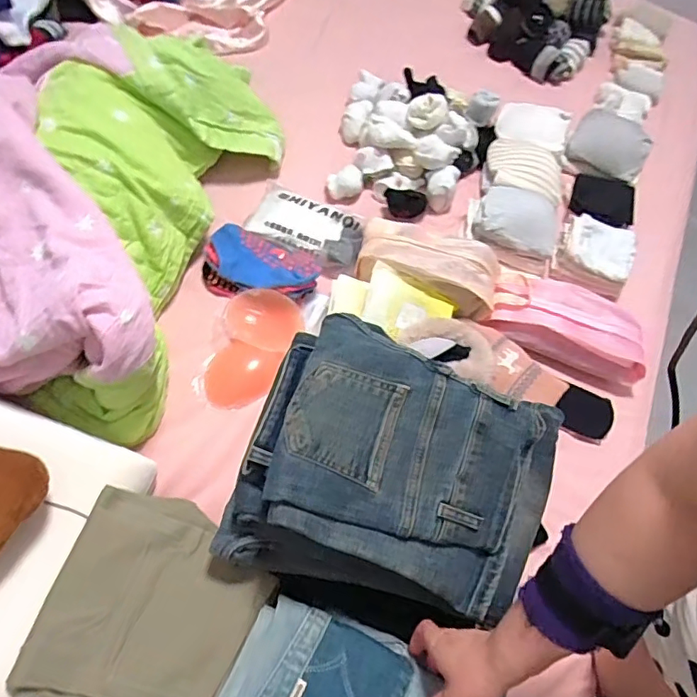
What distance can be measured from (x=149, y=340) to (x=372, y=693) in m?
0.446

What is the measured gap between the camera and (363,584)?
1.952 ft

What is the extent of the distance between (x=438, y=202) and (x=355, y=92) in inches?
12.33

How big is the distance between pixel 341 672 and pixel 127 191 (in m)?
0.661

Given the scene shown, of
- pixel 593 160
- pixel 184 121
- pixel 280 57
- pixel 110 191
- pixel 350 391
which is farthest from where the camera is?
pixel 280 57

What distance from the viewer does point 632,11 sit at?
3.676ft

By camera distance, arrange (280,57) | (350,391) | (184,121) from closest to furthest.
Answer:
1. (350,391)
2. (184,121)
3. (280,57)

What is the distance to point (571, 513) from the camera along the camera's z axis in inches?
28.74

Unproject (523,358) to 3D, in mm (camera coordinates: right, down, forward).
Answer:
(259, 14, 788)

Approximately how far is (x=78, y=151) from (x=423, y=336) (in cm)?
54.0

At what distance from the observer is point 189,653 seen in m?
0.559

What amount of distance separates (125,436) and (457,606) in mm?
462

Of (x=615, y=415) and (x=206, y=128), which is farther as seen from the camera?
(x=206, y=128)

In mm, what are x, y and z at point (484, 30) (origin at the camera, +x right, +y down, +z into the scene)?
(305, -710, 1190)

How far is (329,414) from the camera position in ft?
1.765

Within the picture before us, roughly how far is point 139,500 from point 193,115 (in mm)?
603

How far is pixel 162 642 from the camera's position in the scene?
1.829 ft

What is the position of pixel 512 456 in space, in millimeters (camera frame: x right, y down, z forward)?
(175, 115, 567)

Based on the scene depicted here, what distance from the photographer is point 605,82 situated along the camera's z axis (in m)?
1.074

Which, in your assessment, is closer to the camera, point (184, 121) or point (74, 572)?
point (74, 572)

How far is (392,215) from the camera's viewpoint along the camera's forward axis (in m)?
0.922

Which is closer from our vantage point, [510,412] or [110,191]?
[510,412]

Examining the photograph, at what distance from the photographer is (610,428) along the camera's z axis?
2.566ft
